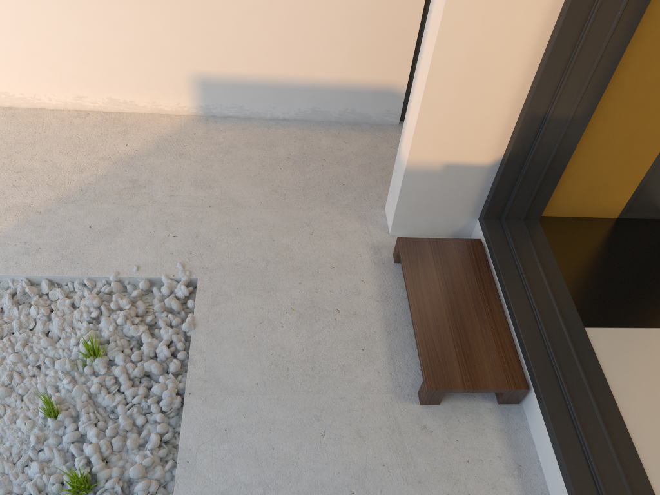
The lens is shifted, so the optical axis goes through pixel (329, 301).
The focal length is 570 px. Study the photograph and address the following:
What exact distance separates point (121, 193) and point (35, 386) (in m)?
0.95

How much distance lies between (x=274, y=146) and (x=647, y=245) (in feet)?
5.60

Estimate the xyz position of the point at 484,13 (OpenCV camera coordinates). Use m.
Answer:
(0.47, -0.87, 1.72)

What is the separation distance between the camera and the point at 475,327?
2.02m

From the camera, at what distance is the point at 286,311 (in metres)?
2.12

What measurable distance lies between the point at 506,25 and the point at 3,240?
1968 mm

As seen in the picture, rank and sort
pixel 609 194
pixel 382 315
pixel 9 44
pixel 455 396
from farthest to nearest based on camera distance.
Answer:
pixel 9 44 → pixel 609 194 → pixel 382 315 → pixel 455 396

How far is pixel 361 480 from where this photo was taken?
5.69 ft

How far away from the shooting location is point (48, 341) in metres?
1.95

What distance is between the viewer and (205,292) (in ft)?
7.03

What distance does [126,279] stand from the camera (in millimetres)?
2167

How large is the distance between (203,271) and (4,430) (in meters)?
0.85

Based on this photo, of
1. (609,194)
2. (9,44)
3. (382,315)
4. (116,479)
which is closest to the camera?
(116,479)

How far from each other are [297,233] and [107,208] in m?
0.80

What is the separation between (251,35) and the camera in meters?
2.56

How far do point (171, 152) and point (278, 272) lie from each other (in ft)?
2.91

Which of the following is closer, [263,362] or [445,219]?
[263,362]

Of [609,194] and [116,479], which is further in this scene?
[609,194]

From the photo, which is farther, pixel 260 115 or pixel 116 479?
pixel 260 115

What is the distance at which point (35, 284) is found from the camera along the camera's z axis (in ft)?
7.08

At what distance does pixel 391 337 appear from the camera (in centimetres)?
209

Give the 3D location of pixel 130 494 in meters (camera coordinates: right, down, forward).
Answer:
(-0.60, 0.58, 1.70)

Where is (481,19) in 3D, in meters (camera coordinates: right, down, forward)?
(0.46, -0.86, 1.74)
